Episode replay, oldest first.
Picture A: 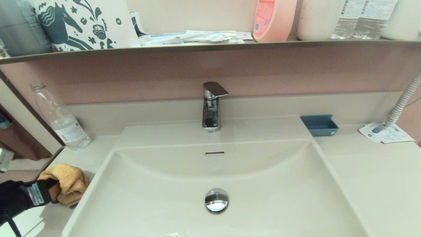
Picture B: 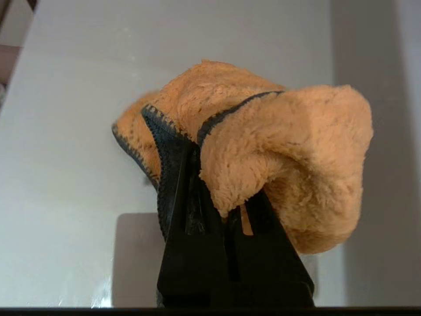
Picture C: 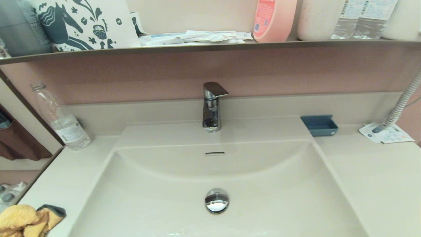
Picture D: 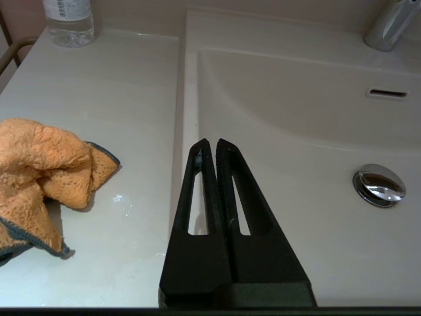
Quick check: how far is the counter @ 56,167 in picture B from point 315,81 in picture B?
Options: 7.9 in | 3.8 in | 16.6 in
7.9 in

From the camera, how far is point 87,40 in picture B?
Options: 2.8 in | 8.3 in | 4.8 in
8.3 in

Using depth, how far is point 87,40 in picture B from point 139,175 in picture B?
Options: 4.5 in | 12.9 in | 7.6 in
4.5 in

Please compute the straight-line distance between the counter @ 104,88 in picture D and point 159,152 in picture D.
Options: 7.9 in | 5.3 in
5.3 in

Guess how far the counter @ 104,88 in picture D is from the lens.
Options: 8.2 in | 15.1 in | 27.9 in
15.1 in

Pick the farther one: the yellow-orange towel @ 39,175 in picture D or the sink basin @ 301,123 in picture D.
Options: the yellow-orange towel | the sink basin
the sink basin

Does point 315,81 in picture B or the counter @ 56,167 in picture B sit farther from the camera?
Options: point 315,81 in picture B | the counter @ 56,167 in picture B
point 315,81 in picture B

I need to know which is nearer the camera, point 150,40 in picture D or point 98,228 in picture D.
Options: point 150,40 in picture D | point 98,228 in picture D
point 98,228 in picture D

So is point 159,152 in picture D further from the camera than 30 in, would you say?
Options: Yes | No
No

